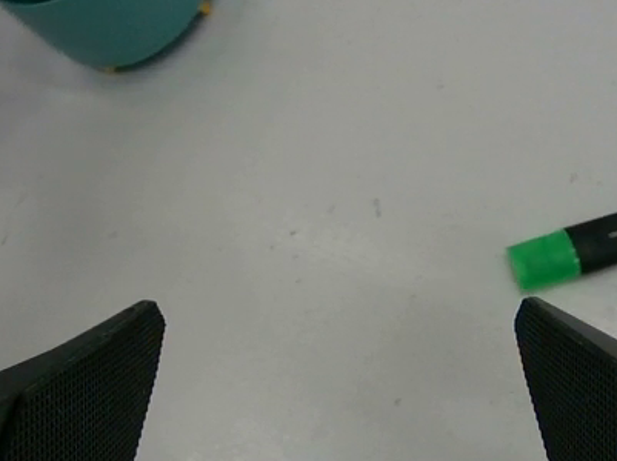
<question>If I push the green highlighter near (576, 251) from its right side, will it move toward the centre or away from the centre of the photo?
a) away from the centre
b) toward the centre</question>
<answer>b</answer>
<question>Is the claim 'the teal container near (108, 5) is not on the left side of the photo' correct?
a) no
b) yes</question>
<answer>a</answer>
<question>Swiping the green highlighter near (576, 251) toward the gripper: left or right, from the camera's view?
a) right
b) left</question>
<answer>b</answer>
